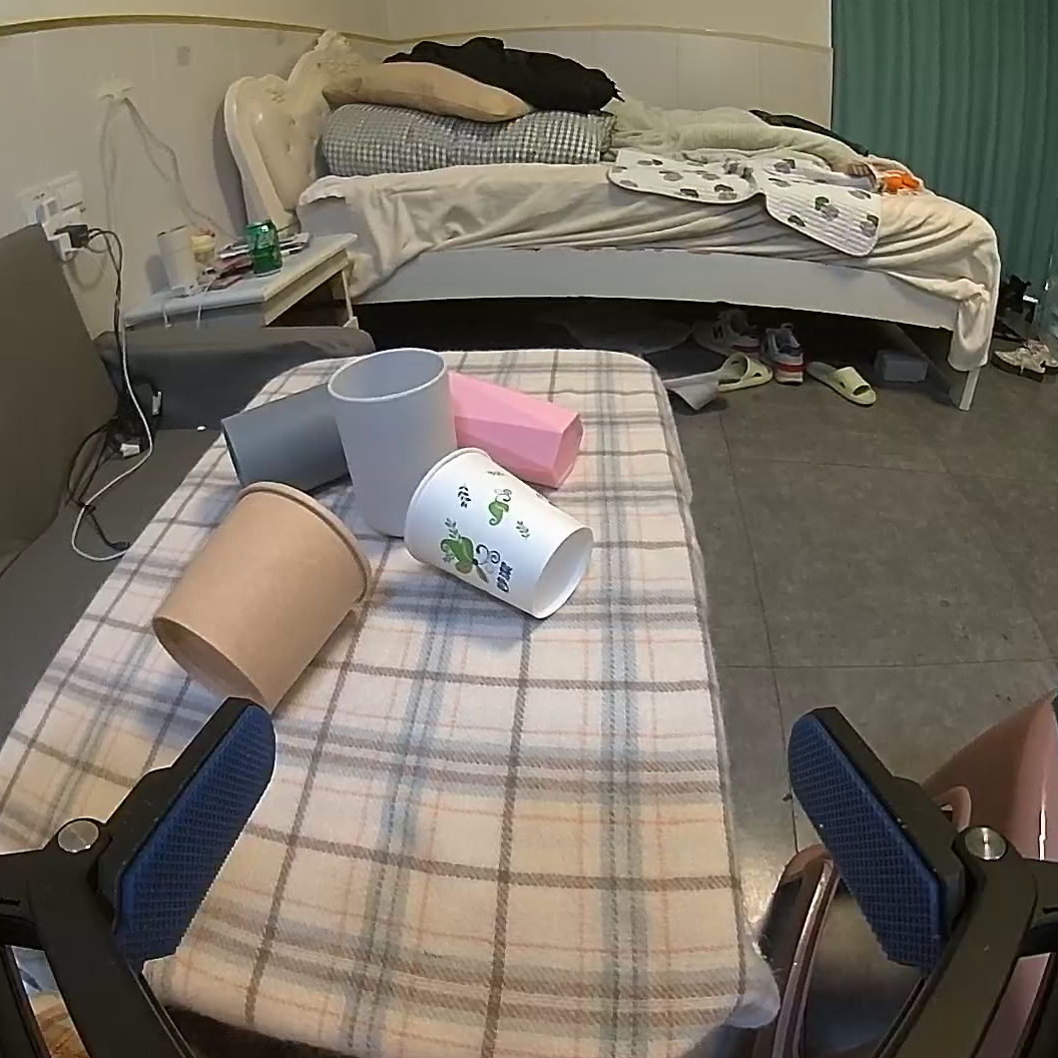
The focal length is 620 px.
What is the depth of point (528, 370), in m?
0.58
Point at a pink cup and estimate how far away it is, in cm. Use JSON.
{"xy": [526, 436], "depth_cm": 39.6}
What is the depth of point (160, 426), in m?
0.96
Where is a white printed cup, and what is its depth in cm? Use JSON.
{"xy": [476, 521], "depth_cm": 30.7}
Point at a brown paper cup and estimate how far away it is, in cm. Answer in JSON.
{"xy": [282, 571], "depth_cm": 26.5}
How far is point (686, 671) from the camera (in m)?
0.29
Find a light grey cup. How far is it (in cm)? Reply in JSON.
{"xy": [393, 399], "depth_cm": 31.9}
